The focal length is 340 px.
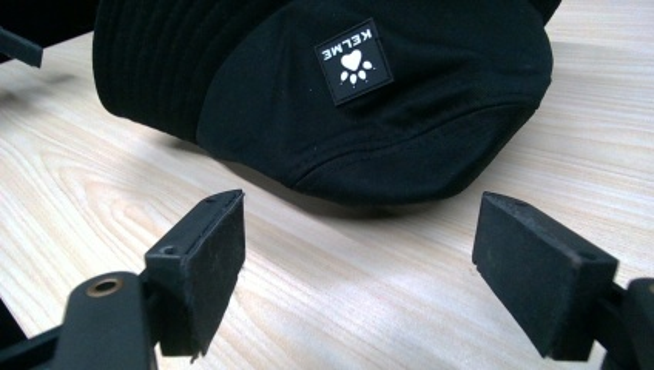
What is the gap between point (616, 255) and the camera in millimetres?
138

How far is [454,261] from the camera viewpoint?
147 millimetres

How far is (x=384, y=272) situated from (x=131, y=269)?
12.8 cm

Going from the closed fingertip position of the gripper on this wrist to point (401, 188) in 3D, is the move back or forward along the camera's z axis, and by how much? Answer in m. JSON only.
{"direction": "forward", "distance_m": 0.038}

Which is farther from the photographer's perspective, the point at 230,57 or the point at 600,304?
the point at 230,57

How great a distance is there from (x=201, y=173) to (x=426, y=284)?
15.7 cm

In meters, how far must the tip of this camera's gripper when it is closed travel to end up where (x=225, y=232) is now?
0.04

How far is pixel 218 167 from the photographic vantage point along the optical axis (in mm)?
223

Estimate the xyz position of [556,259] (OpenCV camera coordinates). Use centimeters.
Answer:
(4.6, 1.5, 6.7)

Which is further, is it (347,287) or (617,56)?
(617,56)

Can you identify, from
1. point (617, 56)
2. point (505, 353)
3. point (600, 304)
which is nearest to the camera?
point (600, 304)

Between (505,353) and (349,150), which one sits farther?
(349,150)

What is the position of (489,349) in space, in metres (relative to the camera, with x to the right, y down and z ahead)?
(0.058, 0.059, 0.119)

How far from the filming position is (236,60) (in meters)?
0.17

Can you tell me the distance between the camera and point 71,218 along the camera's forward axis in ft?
0.69

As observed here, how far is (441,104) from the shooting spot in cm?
15.1

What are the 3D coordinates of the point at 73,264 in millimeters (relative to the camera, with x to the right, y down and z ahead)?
(-138, 43, 181)

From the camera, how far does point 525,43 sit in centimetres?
15.7

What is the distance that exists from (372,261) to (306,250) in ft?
0.11

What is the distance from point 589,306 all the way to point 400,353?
0.244 feet

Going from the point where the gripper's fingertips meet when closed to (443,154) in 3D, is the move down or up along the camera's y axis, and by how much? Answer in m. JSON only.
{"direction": "up", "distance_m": 0.020}

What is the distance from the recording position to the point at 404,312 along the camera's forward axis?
0.438 feet

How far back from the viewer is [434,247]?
0.15m

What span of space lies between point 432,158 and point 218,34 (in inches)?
4.82

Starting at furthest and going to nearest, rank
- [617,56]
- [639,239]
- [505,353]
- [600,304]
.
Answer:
[617,56], [639,239], [505,353], [600,304]

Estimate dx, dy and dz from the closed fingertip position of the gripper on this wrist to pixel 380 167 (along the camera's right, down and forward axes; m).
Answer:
(0.016, -0.014, 0.040)
